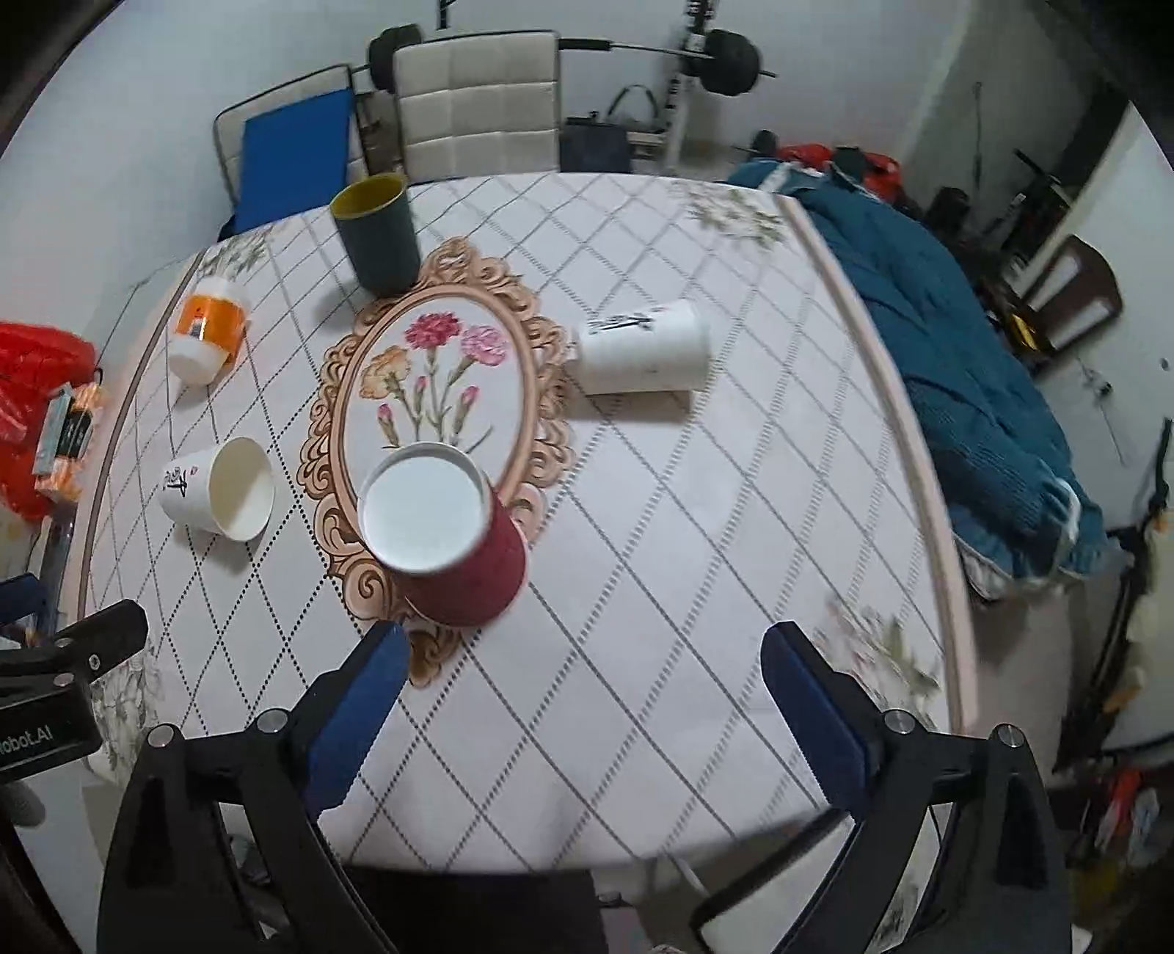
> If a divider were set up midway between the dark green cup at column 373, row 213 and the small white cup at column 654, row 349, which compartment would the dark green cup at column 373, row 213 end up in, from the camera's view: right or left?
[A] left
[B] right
A
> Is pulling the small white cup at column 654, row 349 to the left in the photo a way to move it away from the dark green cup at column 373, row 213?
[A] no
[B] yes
A
